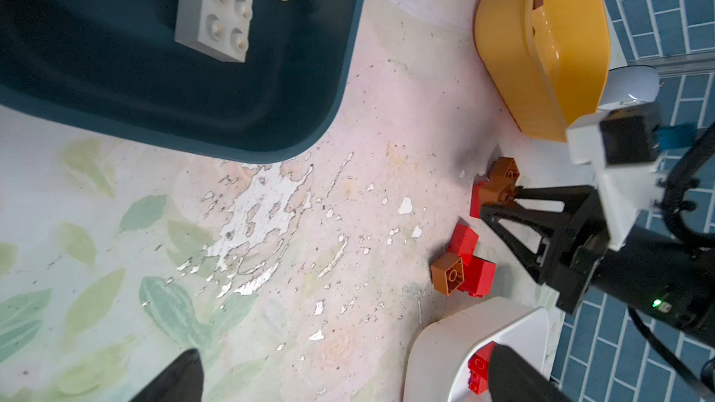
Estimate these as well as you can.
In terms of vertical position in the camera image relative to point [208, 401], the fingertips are further up.
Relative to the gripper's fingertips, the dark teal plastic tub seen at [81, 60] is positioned 12.9 centimetres left, 6.8 centimetres up and 9.6 centimetres forward.
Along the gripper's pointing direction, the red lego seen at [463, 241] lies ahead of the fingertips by 22.7 centimetres.
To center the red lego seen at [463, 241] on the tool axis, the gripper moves 13.8 centimetres right and 13.7 centimetres down.
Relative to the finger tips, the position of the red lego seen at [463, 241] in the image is higher.
